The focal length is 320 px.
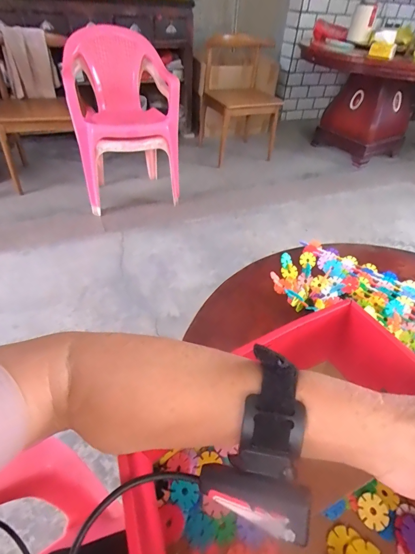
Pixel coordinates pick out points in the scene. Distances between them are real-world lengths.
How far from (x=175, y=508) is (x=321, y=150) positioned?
2.433 meters

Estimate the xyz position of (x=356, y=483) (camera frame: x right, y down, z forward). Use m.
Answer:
(0.153, 0.211, 0.322)

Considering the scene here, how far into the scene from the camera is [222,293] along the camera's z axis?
1.980 ft

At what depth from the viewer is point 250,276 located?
2.084 feet

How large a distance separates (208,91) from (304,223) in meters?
1.048

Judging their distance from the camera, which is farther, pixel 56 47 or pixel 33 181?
pixel 33 181

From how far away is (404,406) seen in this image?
6.89 inches

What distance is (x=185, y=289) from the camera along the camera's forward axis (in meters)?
1.409

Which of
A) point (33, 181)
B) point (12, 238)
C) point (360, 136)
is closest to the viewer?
point (12, 238)

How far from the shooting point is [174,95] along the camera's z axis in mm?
1446

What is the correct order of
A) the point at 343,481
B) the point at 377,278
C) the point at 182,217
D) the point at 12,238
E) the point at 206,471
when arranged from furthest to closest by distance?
the point at 182,217 → the point at 12,238 → the point at 377,278 → the point at 343,481 → the point at 206,471

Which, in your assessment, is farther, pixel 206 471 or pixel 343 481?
pixel 343 481

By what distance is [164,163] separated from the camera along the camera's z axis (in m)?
1.829

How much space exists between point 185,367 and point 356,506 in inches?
11.43

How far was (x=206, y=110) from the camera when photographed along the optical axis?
2.130 m

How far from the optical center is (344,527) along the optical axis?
1.068 feet

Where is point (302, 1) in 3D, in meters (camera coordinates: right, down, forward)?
(0.651, -1.889, 2.158)

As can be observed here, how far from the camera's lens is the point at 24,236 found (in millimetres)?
1426

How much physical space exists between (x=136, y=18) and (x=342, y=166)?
1.567 m

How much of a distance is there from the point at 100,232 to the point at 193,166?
0.752 meters

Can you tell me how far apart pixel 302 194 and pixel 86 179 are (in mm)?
1239

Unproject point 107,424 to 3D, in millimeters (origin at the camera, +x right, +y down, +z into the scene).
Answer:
(-65, 95, 204)

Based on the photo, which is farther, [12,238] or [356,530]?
[12,238]
